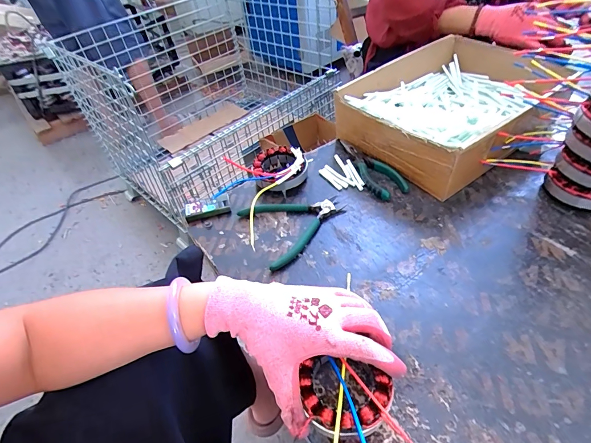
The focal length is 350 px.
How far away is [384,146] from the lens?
525 mm

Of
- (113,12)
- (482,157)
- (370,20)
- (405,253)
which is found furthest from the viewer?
(113,12)

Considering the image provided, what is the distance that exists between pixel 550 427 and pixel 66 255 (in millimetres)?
1519

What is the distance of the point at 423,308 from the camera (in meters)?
0.384

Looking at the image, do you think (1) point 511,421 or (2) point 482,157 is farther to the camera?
(2) point 482,157

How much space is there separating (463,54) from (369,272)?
518 millimetres

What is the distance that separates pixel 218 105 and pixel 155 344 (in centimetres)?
154.4

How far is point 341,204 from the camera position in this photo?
0.506 meters

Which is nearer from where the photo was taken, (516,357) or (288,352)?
(288,352)

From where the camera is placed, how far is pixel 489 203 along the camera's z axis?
0.487m

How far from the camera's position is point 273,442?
792 mm

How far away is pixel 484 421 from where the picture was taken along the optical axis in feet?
0.996

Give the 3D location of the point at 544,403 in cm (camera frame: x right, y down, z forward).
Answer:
(22.2, 16.3, 30.8)

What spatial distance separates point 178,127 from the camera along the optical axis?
1.613 meters

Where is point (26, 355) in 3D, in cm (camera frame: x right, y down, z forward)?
(-23.0, 11.5, 29.6)

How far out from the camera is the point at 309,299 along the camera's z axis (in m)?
0.318

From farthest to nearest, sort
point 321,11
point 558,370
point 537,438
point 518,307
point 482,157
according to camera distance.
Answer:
point 321,11, point 482,157, point 518,307, point 558,370, point 537,438

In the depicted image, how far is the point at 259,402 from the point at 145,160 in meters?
0.916

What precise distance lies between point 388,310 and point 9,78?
2436mm

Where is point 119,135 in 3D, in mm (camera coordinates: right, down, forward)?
(-630, -309, 1240)

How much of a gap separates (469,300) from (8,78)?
249.3cm

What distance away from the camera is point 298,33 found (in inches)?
53.15

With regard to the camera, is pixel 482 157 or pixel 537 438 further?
pixel 482 157
